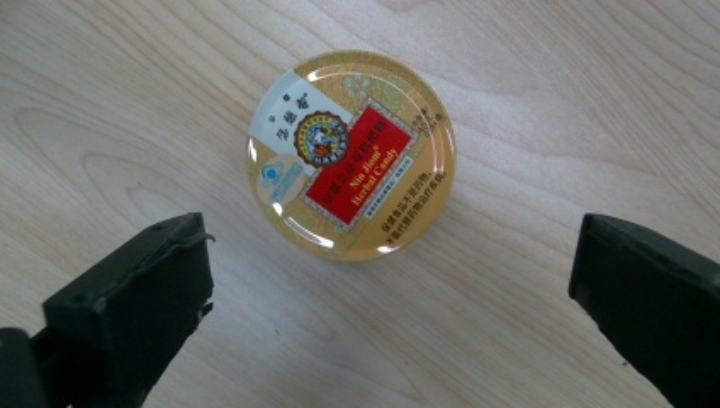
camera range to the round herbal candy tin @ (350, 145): 122 mm
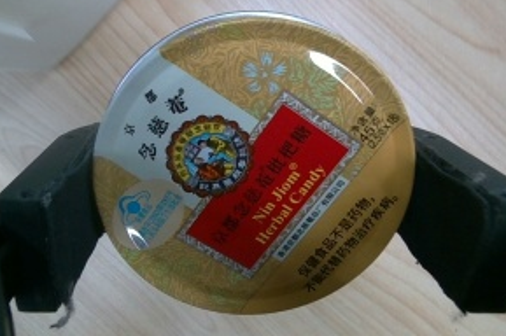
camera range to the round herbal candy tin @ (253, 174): 70 mm
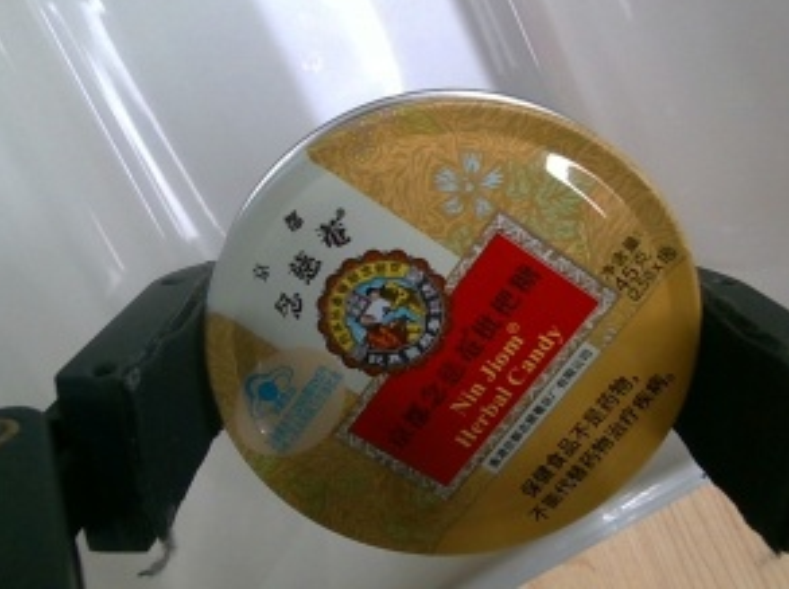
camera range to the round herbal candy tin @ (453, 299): 69 mm
